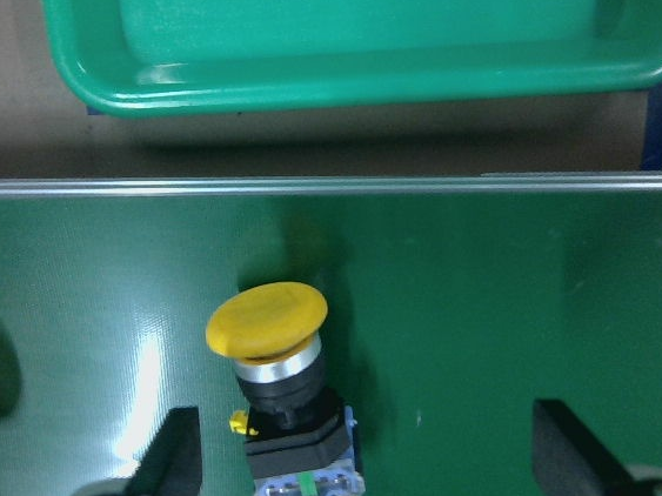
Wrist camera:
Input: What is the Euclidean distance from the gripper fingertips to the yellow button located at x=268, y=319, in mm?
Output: 40 mm
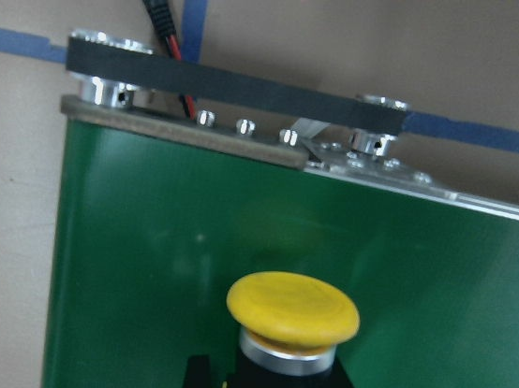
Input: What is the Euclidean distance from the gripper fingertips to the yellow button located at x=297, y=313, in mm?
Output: 47 mm
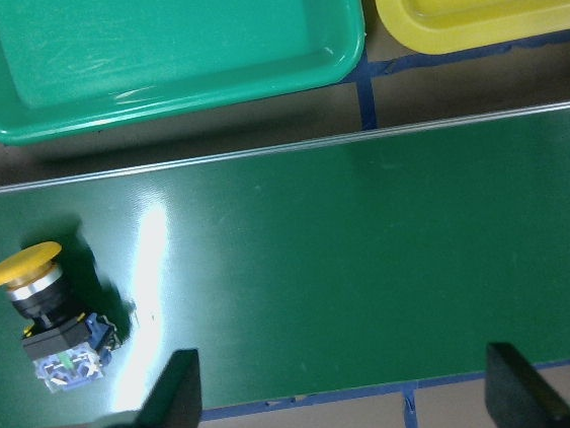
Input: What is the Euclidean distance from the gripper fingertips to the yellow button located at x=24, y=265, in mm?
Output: 179 mm
